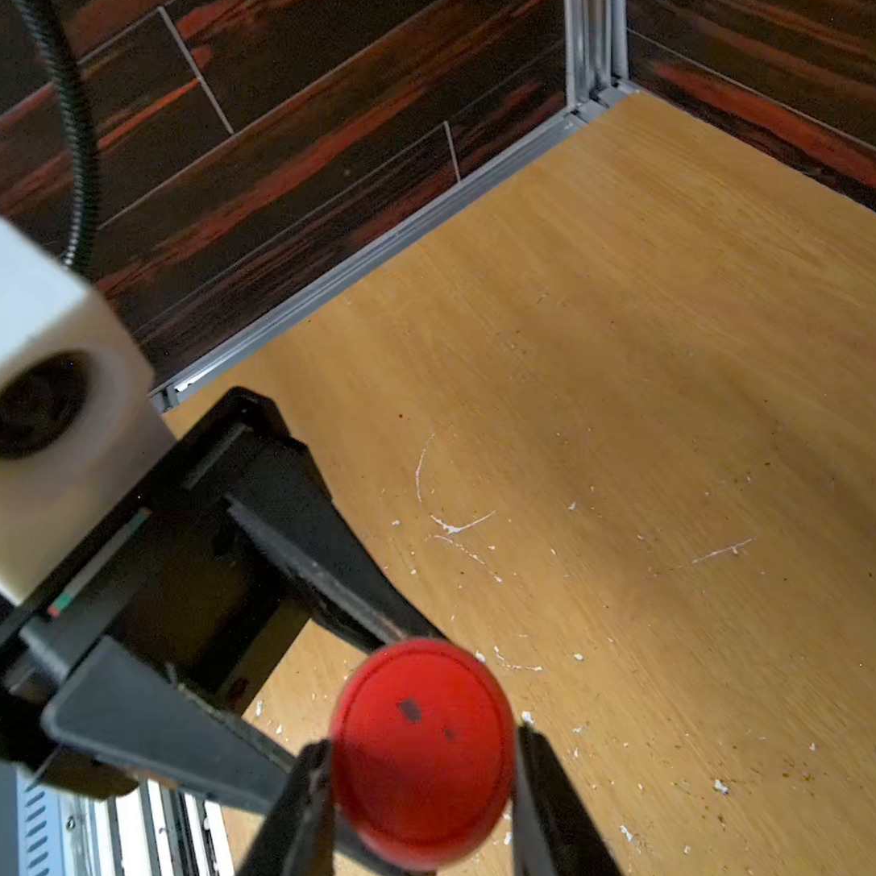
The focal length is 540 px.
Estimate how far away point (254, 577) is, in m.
0.16
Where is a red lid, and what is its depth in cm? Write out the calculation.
Position in the image: (425, 718)
Edge pixels: (332, 755), (513, 755)
Size in the image = 513 - 332 = 181 px
True size ≈ 3.0 cm
Depth = focal length * true size / size in the image = 540 * 3.0 / 181 = 9.0 cm
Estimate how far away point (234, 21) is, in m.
0.51
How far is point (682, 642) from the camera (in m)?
0.36
